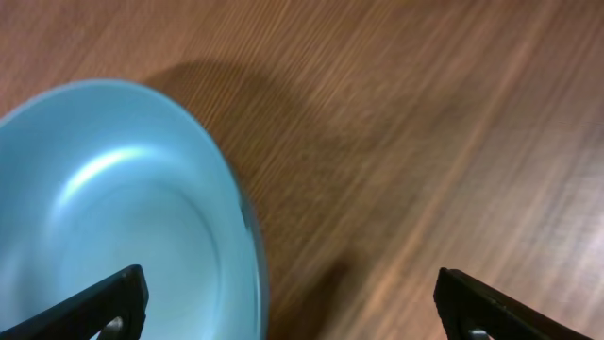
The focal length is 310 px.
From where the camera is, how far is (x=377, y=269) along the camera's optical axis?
0.462 feet

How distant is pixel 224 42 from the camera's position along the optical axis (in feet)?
0.641

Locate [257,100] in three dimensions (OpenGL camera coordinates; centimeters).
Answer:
(-2.5, 4.0, -17.9)

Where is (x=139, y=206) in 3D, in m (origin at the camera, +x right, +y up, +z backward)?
(-0.097, -0.023, -0.185)

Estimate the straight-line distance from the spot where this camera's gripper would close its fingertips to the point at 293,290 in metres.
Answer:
0.060

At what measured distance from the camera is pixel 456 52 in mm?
152

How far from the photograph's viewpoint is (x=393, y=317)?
0.442ft

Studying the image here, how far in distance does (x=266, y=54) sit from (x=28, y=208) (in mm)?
179

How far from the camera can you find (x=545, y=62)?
0.139 meters

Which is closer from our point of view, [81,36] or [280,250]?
[280,250]

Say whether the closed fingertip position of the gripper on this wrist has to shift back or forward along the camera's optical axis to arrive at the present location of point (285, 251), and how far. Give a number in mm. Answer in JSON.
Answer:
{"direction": "forward", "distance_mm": 60}

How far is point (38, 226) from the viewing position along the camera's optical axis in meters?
0.197

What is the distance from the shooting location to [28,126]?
174mm

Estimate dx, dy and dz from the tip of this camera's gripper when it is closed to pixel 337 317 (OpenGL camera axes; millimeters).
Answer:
(18, -34, -47)

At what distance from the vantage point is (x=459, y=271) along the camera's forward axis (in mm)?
88

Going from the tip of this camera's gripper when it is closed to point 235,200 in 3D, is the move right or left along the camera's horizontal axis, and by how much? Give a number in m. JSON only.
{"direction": "left", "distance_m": 0.032}

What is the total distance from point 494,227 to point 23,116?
24.9cm

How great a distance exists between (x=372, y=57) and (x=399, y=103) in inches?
1.21

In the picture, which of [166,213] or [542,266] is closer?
[542,266]

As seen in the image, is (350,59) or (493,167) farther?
(350,59)

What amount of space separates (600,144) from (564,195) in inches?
1.02

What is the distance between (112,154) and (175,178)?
0.159ft

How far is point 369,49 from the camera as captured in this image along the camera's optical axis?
0.165m

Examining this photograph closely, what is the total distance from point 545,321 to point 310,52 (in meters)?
0.156

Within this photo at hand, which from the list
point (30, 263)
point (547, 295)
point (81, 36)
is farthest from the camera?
point (81, 36)

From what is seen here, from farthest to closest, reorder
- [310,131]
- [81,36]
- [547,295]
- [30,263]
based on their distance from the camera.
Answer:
1. [81,36]
2. [30,263]
3. [310,131]
4. [547,295]

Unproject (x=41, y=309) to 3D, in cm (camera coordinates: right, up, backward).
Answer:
(-15.9, -8.7, -18.7)
